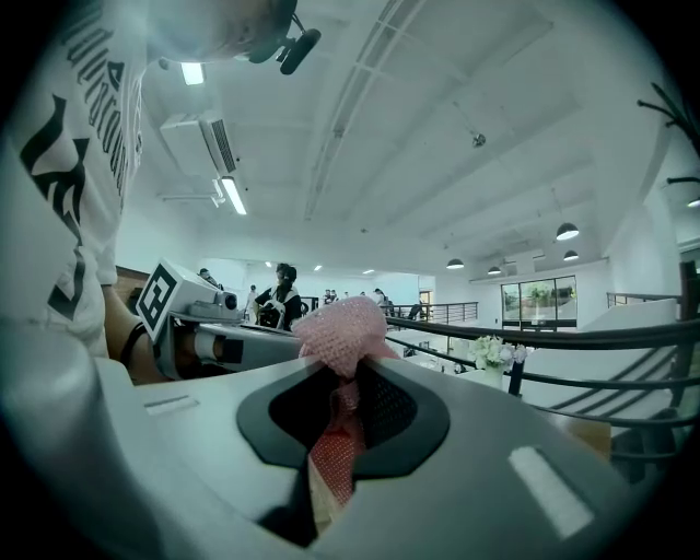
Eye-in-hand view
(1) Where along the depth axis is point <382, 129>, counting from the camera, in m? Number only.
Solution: 2.054
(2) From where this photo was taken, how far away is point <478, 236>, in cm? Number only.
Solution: 506.6
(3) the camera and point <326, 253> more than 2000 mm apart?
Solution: Yep
